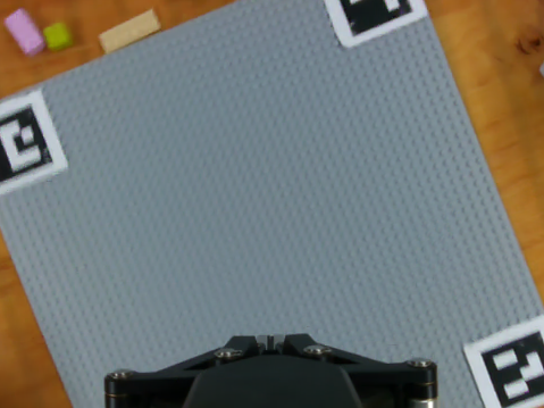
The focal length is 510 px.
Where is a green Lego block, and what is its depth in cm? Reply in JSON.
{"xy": [57, 33], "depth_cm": 40.9}
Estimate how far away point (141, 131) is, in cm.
41.7
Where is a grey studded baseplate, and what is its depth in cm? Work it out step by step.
Position in the image: (272, 204)
Edge pixels: (41, 329), (483, 156)
Size in the image = sqrt((483 - 41)^2 + (329 - 156)^2) = 475 px
Actual size: about 38.5 cm
Distance from the camera = focal length * actual size / size in the image = 510 * 38.5 / 475 = 41.3 cm
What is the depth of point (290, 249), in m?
0.415
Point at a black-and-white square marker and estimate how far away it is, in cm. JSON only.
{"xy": [524, 379], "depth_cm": 41.1}
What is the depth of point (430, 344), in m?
0.412
